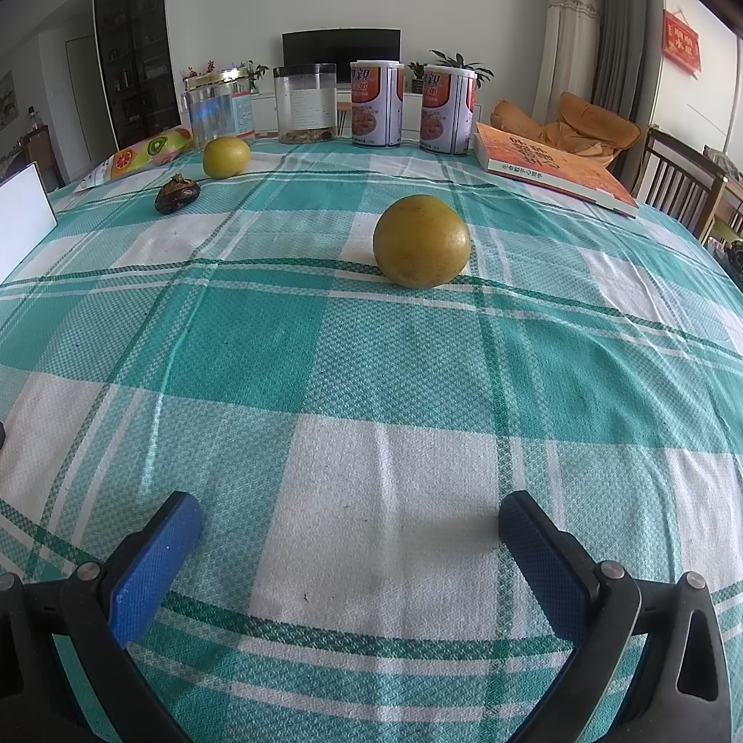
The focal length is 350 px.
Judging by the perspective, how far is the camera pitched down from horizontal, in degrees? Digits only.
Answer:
50
